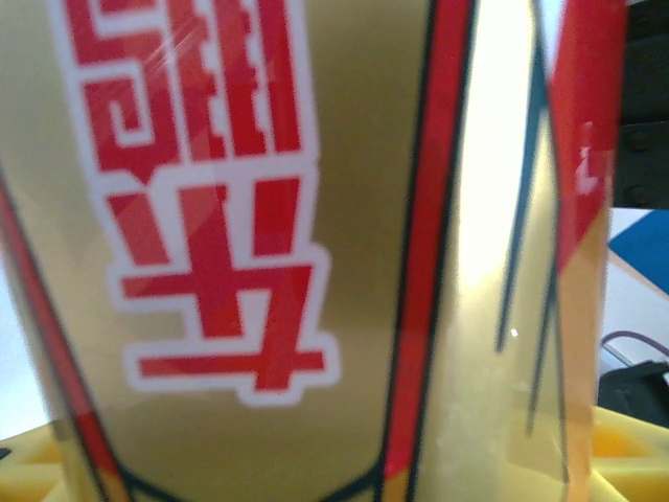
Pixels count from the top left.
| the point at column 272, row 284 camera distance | 5 cm |
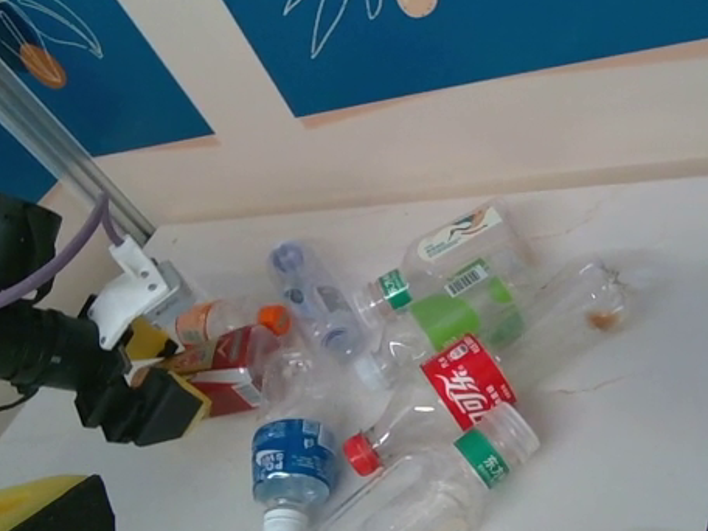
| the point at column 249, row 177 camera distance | 78 cm |
